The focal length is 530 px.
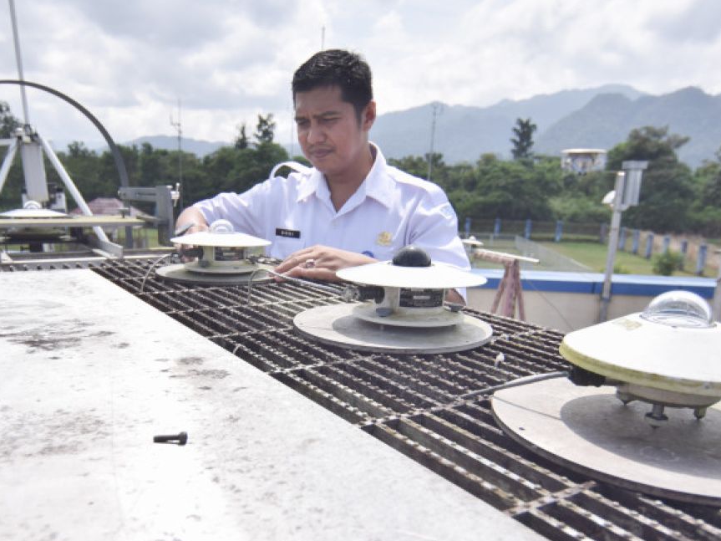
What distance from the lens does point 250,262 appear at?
301cm

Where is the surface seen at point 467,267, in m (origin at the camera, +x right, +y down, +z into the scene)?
(0.60, -0.01, 3.00)

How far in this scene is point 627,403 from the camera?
1.31m

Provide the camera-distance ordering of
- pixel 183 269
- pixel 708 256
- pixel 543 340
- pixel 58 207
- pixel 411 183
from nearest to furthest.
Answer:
pixel 543 340
pixel 183 269
pixel 411 183
pixel 58 207
pixel 708 256

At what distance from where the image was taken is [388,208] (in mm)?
3609

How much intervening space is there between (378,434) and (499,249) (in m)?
33.1

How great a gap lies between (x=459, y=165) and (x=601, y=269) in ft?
99.3

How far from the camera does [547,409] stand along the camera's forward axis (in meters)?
1.28

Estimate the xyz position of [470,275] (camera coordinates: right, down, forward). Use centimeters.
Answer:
(40, 2, 193)

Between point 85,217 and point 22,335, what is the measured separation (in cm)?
355

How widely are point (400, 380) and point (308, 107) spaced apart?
6.99 feet

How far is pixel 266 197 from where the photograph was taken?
4.21m

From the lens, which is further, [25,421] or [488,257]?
[488,257]

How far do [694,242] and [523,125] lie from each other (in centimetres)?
3503

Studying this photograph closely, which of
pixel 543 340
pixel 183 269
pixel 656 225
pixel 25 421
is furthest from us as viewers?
pixel 656 225

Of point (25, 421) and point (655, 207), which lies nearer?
point (25, 421)

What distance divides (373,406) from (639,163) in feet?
35.6

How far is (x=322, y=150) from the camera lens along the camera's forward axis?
334 cm

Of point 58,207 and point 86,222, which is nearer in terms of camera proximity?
point 86,222

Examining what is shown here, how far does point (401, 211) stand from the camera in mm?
3615

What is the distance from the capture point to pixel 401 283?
1.80 metres

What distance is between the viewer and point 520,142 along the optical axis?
238 ft

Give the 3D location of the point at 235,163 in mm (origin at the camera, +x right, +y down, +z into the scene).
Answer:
(-10053, -8570, 43478)
